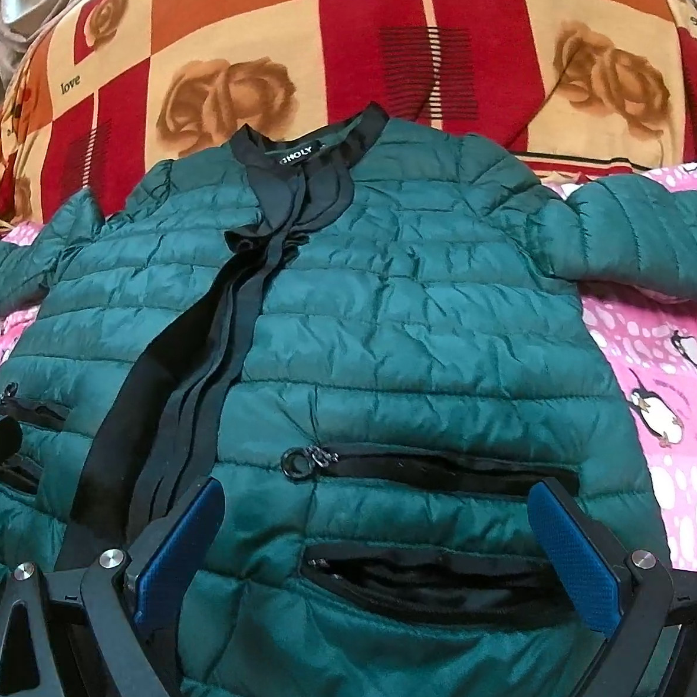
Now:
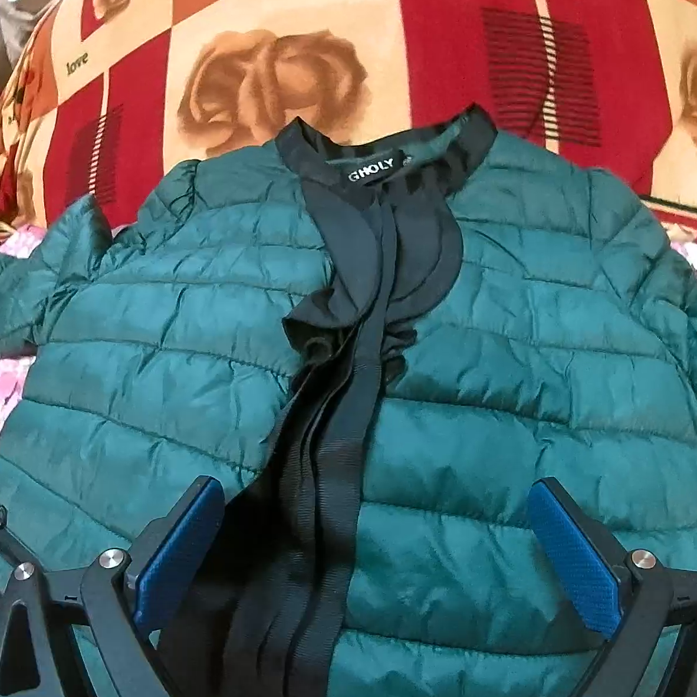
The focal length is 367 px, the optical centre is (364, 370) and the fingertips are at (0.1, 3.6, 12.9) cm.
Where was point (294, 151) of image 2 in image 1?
[242, 147]
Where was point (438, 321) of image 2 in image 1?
[325, 232]
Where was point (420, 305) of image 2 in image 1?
[314, 225]
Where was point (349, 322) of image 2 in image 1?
[266, 234]
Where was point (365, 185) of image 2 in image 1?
[291, 166]
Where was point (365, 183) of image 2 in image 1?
[291, 165]
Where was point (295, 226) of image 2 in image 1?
[240, 196]
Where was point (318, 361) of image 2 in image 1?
[244, 249]
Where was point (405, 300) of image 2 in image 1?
[305, 224]
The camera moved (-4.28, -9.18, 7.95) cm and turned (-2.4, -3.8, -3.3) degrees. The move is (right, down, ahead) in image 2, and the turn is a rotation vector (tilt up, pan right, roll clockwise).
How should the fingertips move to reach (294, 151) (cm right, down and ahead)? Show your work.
Match in image 1: (242, 147)
Lens distortion: too large to triangulate
Estimated depth ≈ 26.1 cm
Right of the camera ≈ -5.8 cm
Down from the camera ≈ -18.3 cm
Offset = (right, down, depth) - fingertips = (-5.8, -18.3, 26.1) - (0.1, 3.6, 12.9) = (-5.9, -21.9, 13.2) cm
Would closing now pinch that exact spot? no
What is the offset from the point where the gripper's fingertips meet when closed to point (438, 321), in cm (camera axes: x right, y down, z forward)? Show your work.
Match in image 1: (325, 232)
Lens distortion: too large to triangulate
Estimated depth ≈ 18.1 cm
Right of the camera = (x - centre x) * depth / focal length = (438 - 364) * 18.1 / 367 = 3.6 cm
Down from the camera = (y - centre y) * depth / focal length = (321 - 370) * 18.1 / 367 = -2.4 cm
Offset = (right, down, depth) - fingertips = (3.6, -2.4, 18.1) - (0.1, 3.6, 12.9) = (3.5, -6.0, 5.2) cm
Would closing now pinch that exact spot? no
